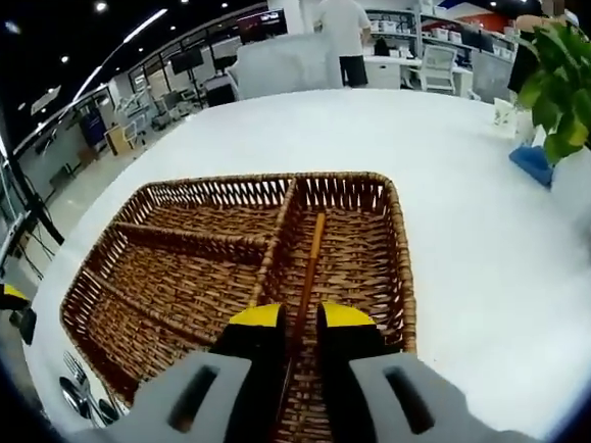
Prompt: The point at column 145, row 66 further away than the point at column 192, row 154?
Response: yes

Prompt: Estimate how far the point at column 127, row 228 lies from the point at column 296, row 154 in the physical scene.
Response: ~0.288 m

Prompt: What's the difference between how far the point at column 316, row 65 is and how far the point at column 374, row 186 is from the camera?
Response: ~0.484 m

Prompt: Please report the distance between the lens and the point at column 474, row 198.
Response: ~0.212 m

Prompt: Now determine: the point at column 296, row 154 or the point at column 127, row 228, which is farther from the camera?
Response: the point at column 296, row 154

